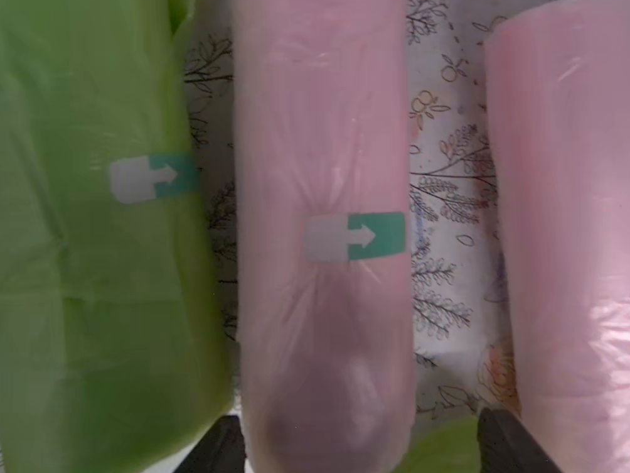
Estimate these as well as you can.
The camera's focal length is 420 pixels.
Q: Checking alignment with the green roll at (68, 176): does the arm go left or right?
A: left
Q: Along the gripper's pointing direction, would the stickered pink roll at (322, 149) lie beyond a 7 cm advance?
A: No
Q: In the direction the gripper is pointing, how far off is the green roll at (68, 176)? In centimeters, please.
A: 2.2
Q: how about the stickered pink roll at (322, 149), up or down from the gripper axis in the gripper cam?
A: up
Q: how about the green roll at (68, 176), up or down from the gripper axis in the gripper cam?
A: up
